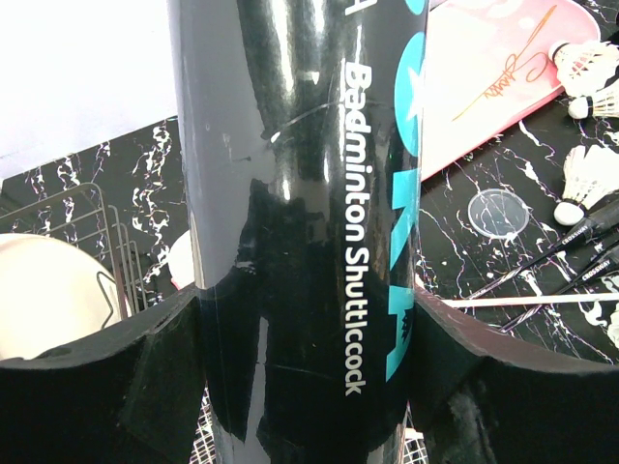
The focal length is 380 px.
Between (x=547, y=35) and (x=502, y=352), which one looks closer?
(x=502, y=352)

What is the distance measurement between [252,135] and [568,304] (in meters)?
0.416

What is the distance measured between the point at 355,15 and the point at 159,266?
0.463m

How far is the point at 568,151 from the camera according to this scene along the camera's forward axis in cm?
47.1

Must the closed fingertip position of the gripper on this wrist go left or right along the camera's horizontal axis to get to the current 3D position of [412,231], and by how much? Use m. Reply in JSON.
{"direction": "right", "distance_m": 0.029}

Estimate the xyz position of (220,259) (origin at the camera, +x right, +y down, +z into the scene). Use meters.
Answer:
(-0.022, 0.006, 0.093)

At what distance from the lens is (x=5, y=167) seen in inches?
23.61

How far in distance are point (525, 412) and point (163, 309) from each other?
0.286 ft

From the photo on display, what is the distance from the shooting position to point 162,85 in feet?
1.901

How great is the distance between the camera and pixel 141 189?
55.4 centimetres

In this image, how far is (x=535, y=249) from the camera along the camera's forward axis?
0.415m

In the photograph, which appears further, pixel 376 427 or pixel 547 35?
pixel 547 35

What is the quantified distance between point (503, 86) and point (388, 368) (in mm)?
527

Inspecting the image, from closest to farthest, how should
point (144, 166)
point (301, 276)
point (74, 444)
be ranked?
point (74, 444) < point (301, 276) < point (144, 166)

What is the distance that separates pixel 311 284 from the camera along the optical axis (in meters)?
0.088

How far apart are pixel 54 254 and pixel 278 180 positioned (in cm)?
38.9

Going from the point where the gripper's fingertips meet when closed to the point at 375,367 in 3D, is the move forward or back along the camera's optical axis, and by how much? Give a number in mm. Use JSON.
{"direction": "back", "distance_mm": 52}

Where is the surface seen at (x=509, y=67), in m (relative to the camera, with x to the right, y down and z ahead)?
(0.277, -0.235, 0.521)

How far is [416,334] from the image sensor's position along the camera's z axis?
0.377 ft

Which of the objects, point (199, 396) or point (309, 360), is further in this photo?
point (199, 396)

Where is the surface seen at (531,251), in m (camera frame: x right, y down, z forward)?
(0.244, 0.018, 0.414)

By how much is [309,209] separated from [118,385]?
52 millimetres

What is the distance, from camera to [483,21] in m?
0.570

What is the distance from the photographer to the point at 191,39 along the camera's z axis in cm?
8.3

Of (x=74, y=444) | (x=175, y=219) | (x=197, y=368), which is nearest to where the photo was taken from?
(x=74, y=444)

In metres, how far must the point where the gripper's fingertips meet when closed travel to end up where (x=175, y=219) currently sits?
0.411

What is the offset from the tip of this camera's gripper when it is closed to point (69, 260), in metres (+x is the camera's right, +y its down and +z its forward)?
(-0.250, 0.007, 0.240)
